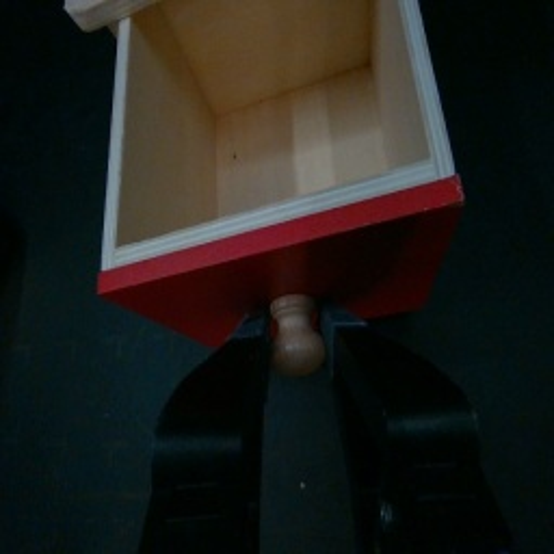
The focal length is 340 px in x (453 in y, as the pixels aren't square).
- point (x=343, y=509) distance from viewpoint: 172 millimetres
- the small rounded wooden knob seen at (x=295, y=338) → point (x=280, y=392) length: 77 millimetres
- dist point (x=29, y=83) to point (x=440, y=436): 389 millimetres
